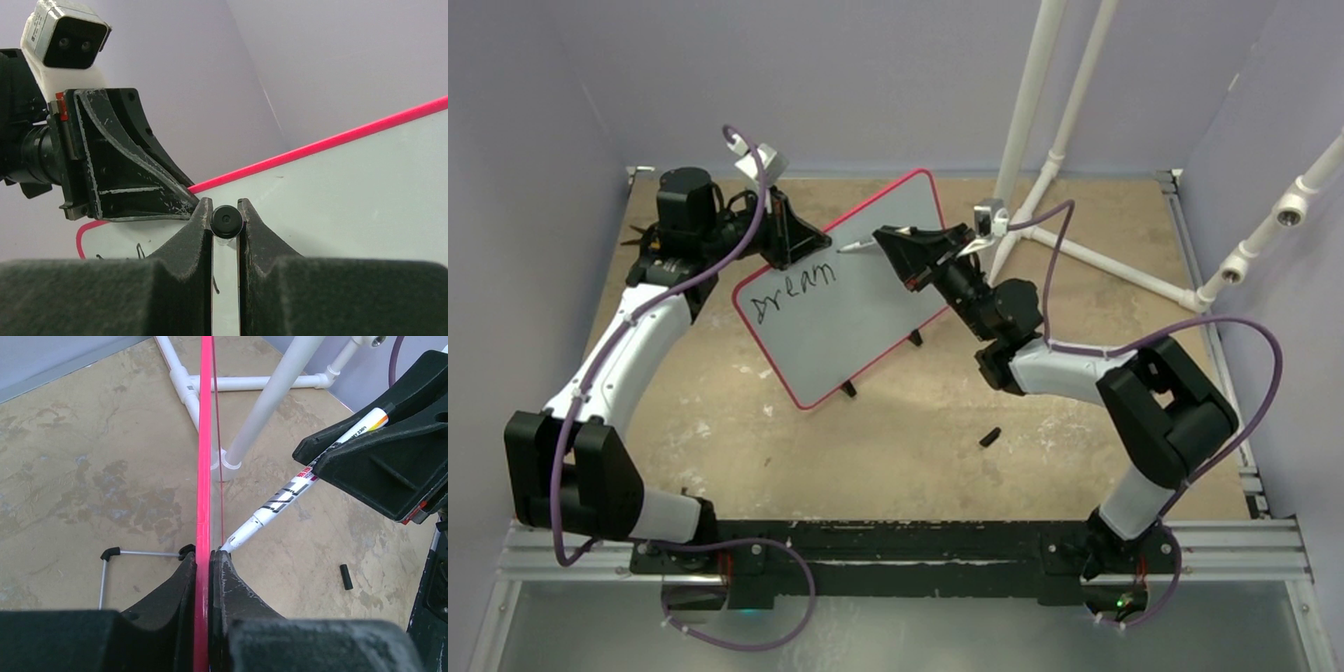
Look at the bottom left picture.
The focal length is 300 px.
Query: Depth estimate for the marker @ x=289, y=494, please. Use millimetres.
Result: 164
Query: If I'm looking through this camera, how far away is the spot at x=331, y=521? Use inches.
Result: 21.2
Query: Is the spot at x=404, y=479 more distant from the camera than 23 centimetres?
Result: no
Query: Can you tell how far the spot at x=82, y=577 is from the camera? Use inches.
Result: 14.4
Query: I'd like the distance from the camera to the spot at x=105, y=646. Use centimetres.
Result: 3.1
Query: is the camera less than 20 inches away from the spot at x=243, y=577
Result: yes
